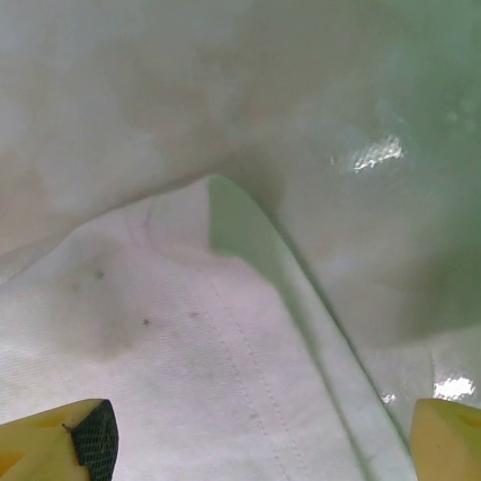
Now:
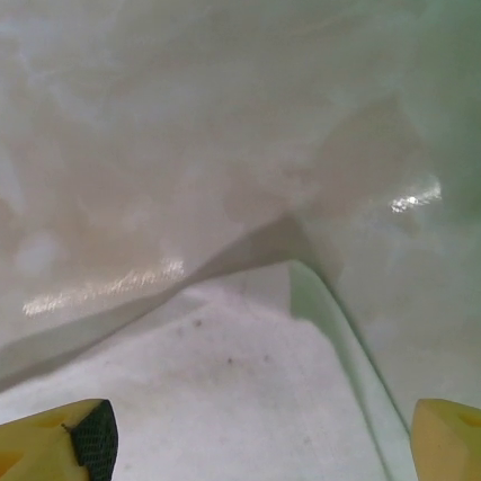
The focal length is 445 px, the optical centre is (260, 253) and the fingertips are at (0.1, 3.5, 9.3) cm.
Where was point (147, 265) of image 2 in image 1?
[24, 200]
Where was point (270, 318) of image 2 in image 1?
[192, 260]
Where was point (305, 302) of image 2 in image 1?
[235, 233]
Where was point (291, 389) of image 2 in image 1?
[227, 352]
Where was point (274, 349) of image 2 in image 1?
[201, 303]
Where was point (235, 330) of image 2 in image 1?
[149, 281]
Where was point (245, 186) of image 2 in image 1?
[147, 80]
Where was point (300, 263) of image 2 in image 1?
[224, 180]
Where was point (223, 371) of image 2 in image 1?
[138, 335]
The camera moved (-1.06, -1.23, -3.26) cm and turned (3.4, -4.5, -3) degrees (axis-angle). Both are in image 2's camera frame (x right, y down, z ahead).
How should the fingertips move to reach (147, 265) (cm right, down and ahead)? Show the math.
Same point in image 1: (24, 200)
Lens distortion: small
Without the rotation = (24, 200) rotated by (-3.4, 4.5, 3) degrees = (71, 217)
Disparity in x = 71 − 147 = -76 px
Pixels from centre = 71 − 260 = -189 px
Depth = (focal length × move right − pixels from centre × move ahead) / disparity = (445 × (-1.06) − (-189) × (-3.26)) / (-76) = (-471.7 − 616.14) / (-76) = -1087.84 / (-76) = 14.3 cm
Right of the camera = (x − centre x) × depth / focal length = (147 − 260) × 14.3 / 445 = -3.6 cm
Down from the camera = (y − centre y) × depth / focal length = (265 − 253) × 14.3 / 445 = 0.4 cm
From the fingertips = (right, down, depth) − fingertips = (-3.6, 0.4, 14.3) − (0.1, 3.5, 9.3) = (-3.7, -3.1, 5.0) cm
Would the fingertips close on that exact spot? no
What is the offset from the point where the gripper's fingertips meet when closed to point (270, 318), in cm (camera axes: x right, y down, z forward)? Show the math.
Same point in image 1: (192, 260)
Lens distortion: small
Without the rotation = (192, 260) rotated by (-3.4, 4.5, 3) degrees = (226, 284)
Disparity in x = 226 − 270 = -44 px
Pixels from centre = 226 − 260 = -34 px
Depth = (focal length × move right − pixels from centre × move ahead) / disparity = (445 × (-1.06) − (-34) × (-3.26)) / (-44) = (-471.7 − 110.84) / (-44) = -582.54 / (-44) = 13.2 cm
Right of the camera = (x − centre x) × depth / focal length = (270 − 260) × 13.2 / 445 = 0.3 cm
Down from the camera = (y − centre y) × depth / focal length = (318 − 253) × 13.2 / 445 = 1.9 cm
From the fingertips = (right, down, depth) − fingertips = (0.3, 1.9, 13.2) − (0.1, 3.5, 9.3) = (0.2, -1.6, 3.9) cm
Would the fingertips close on that exact spot? no
